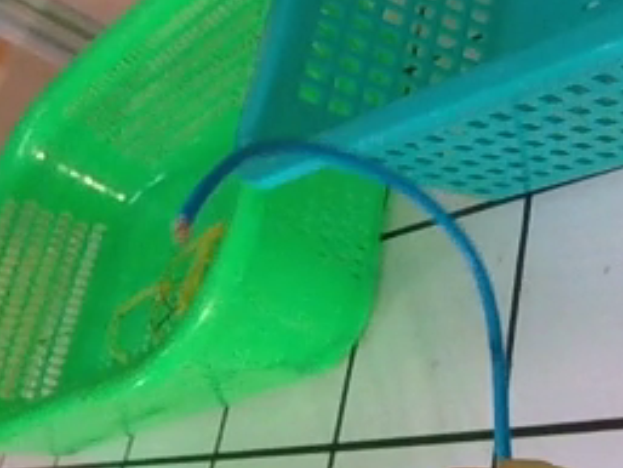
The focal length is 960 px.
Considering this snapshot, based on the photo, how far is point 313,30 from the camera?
39.6 centimetres

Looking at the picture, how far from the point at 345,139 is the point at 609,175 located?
11.2 cm

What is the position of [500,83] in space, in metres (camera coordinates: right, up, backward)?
(0.051, 0.040, -0.253)

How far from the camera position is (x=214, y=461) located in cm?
50.6

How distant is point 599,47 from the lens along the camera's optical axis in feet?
0.74

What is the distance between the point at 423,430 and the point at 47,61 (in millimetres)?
642

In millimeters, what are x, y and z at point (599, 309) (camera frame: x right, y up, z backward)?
(103, -27, -333)

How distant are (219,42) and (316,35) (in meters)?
0.20

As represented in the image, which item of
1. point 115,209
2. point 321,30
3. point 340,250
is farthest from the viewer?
point 115,209

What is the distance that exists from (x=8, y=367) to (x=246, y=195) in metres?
0.36

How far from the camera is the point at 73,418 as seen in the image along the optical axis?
456mm

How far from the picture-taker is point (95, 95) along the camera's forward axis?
664mm

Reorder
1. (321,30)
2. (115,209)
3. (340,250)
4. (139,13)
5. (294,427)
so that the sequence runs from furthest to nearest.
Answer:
(115,209)
(139,13)
(294,427)
(340,250)
(321,30)

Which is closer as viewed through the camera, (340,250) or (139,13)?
(340,250)

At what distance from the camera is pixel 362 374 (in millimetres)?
433

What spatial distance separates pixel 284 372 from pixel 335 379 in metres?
0.03

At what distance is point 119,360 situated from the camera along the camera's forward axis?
25.10 inches

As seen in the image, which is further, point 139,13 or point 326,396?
point 139,13

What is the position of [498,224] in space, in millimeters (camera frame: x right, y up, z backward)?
(78, 4, -397)

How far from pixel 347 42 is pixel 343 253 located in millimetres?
92

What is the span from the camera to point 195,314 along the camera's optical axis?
0.37 meters

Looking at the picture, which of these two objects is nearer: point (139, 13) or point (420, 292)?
point (420, 292)

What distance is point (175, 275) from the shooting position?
2.020 feet
